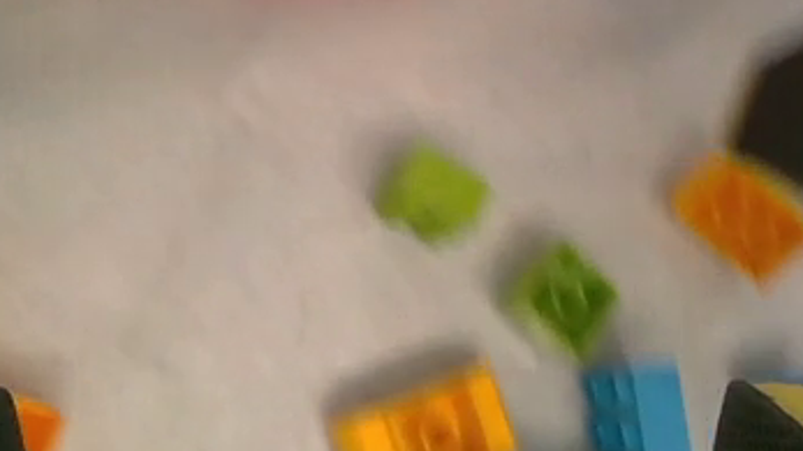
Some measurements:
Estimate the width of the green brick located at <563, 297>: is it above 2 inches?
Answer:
No
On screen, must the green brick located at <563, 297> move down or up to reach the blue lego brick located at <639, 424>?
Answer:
Down
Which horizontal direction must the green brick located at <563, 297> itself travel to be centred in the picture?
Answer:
Left
